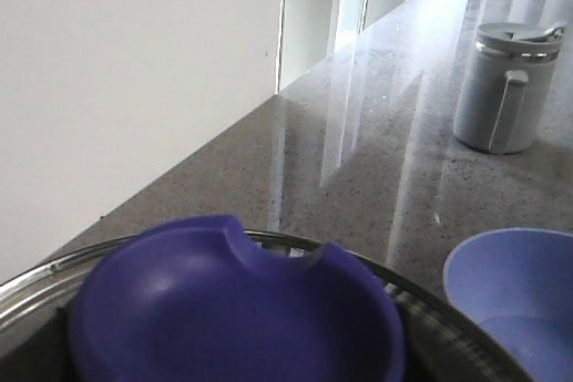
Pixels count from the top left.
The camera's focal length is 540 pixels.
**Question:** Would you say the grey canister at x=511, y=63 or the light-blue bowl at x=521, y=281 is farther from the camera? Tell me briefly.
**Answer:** The grey canister is deeper.

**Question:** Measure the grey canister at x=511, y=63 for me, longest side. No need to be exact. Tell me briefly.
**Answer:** I'd guess 14 centimetres.

